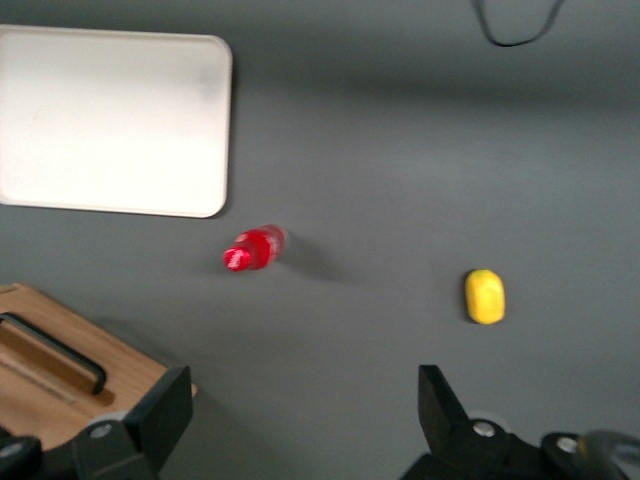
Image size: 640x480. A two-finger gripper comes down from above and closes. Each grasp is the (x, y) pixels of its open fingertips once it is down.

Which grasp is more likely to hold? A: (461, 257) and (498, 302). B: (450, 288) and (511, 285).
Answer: B

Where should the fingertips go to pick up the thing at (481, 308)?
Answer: [[455, 295], [506, 293]]

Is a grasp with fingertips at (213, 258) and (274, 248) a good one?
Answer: Yes

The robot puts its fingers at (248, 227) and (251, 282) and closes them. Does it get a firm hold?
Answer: Yes

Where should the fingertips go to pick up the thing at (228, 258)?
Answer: [[237, 233], [259, 272]]

